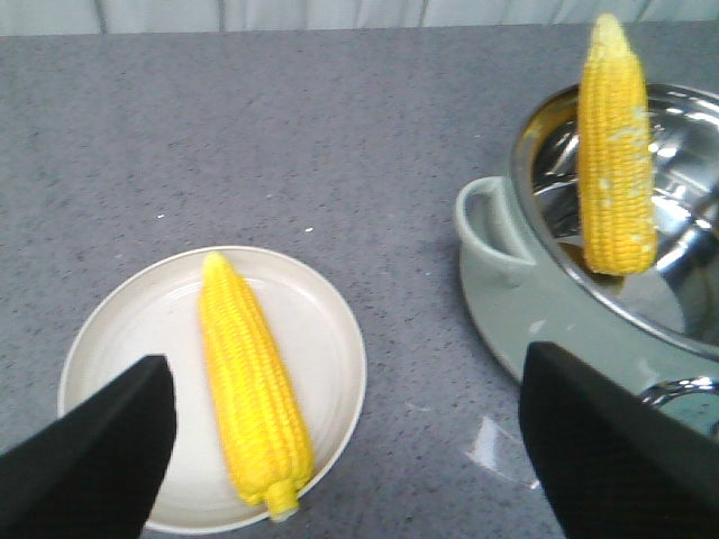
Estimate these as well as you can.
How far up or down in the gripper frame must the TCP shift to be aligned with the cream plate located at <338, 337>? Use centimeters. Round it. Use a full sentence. The up/down offset of the cream plate located at <338, 337> from the tool axis, in the gripper's own frame, is 14cm down.
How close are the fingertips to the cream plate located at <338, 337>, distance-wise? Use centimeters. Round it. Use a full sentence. Measured at the fingertips, my distance to the cream plate located at <338, 337> is 28cm.
